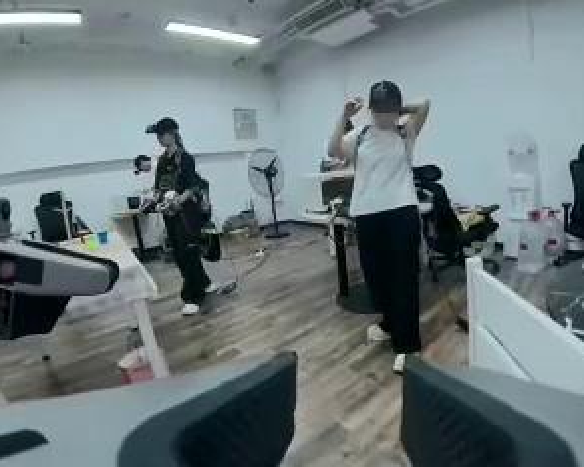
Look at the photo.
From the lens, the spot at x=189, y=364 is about 175 centimetres away.
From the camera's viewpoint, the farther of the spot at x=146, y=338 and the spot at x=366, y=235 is the spot at x=366, y=235.
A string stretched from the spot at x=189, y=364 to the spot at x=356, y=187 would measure 144 centimetres.
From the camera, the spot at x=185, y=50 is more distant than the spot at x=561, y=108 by 233 centimetres.
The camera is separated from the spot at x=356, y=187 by 162 centimetres.
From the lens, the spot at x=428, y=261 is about 271 centimetres away.
